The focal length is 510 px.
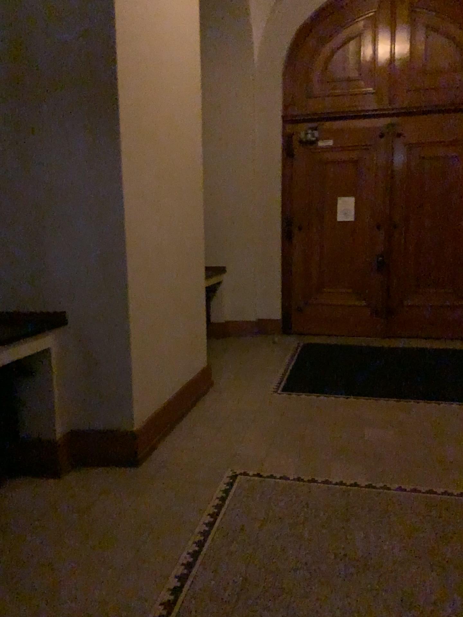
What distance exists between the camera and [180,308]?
3916 millimetres

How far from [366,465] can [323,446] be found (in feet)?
1.18

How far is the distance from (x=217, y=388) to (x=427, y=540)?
98.4 inches

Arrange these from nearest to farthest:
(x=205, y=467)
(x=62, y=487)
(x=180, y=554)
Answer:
(x=180, y=554), (x=62, y=487), (x=205, y=467)

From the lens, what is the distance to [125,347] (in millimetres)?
3080

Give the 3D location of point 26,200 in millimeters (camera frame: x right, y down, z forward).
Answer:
(-1200, -598, 3014)

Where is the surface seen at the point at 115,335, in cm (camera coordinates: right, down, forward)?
(-69, 20, 309)

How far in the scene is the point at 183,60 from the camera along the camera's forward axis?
374cm

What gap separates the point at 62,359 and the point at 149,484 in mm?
889

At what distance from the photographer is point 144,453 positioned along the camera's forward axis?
327 centimetres

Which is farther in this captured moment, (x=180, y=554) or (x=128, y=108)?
(x=128, y=108)

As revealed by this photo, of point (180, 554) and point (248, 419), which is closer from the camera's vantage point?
point (180, 554)

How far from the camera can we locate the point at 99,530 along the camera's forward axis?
2422 millimetres

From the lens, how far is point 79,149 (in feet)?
9.66

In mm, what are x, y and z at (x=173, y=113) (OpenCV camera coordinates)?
(-406, -1346, 3658)

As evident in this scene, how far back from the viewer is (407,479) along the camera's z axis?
9.41 feet

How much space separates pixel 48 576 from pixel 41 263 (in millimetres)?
1704

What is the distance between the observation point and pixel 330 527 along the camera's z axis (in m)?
2.42

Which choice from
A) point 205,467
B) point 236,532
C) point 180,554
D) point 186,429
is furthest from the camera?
point 186,429

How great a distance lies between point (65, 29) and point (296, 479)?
2.84m

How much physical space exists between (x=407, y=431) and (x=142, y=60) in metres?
2.99

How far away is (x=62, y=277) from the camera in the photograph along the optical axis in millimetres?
3059

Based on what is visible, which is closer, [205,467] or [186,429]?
[205,467]
